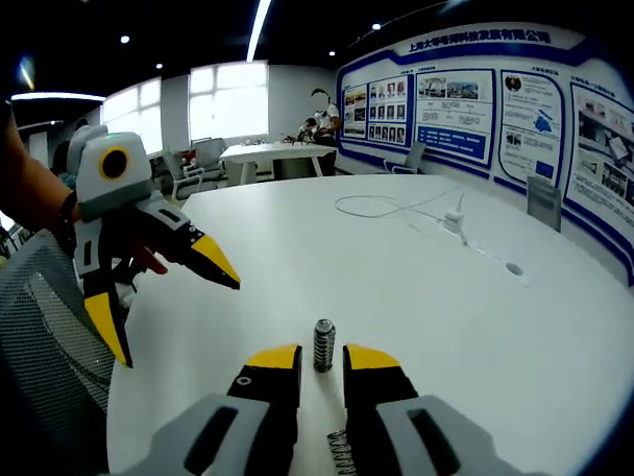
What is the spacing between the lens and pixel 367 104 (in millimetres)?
3250

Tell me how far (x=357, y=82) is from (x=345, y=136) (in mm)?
1179

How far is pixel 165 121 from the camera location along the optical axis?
3267 millimetres

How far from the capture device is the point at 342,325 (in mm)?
211

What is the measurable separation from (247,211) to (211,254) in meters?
0.366

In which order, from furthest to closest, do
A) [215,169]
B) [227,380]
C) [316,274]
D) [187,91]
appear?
[187,91] → [215,169] → [316,274] → [227,380]

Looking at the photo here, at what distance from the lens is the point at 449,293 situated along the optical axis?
0.244 metres

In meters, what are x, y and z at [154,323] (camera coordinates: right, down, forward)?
(-0.191, 0.098, 0.192)

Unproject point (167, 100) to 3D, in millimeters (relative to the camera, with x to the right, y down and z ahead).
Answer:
(-3096, -2843, 3087)

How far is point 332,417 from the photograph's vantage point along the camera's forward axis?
125 mm

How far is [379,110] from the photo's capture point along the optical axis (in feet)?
9.907

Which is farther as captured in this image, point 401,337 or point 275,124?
point 275,124

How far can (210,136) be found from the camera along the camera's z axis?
3753 millimetres

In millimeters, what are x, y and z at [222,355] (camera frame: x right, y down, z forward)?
(-89, 109, 172)

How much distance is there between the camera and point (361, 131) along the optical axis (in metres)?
3.626

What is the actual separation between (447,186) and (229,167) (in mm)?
2554

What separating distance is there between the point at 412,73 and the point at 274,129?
9.573 feet

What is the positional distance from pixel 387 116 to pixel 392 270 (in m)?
3.358

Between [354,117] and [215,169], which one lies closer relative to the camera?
[215,169]

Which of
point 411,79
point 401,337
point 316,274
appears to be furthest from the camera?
point 411,79

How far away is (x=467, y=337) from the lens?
178mm

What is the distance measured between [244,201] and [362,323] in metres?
0.464

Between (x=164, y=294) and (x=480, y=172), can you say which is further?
(x=480, y=172)
